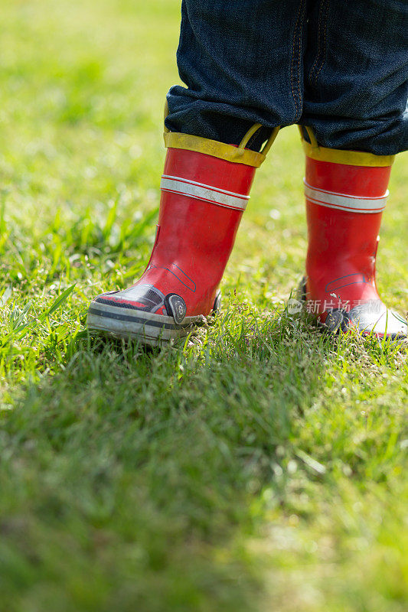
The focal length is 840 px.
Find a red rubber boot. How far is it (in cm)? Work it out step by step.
Location: (185, 242)
Edges: (139, 336), (257, 124)
Apparent size = sqrt((257 - 139)**2 + (336 - 124)**2) = 243 px
Physical size ~ 24.6 cm
Distance from the camera = focal length * physical size / apparent size = 840 * 24.6 / 243 = 85.0 cm
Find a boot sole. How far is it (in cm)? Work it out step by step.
Location: (137, 323)
Edges: (88, 317), (192, 330)
Apparent size = sqrt((192 - 88)**2 + (330 - 317)**2) = 105 px
Physical size ~ 10.2 cm
Distance from the camera = focal length * physical size / apparent size = 840 * 10.2 / 105 = 81.6 cm
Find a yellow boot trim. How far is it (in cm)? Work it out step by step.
Location: (217, 148)
Edges: (165, 140), (265, 155)
Apparent size = sqrt((265 - 165)**2 + (155 - 140)**2) = 101 px
Physical size ~ 10.1 cm
Distance from the camera = focal length * physical size / apparent size = 840 * 10.1 / 101 = 84.0 cm
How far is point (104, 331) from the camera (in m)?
0.81
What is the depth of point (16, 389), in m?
0.75
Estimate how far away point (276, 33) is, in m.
0.81
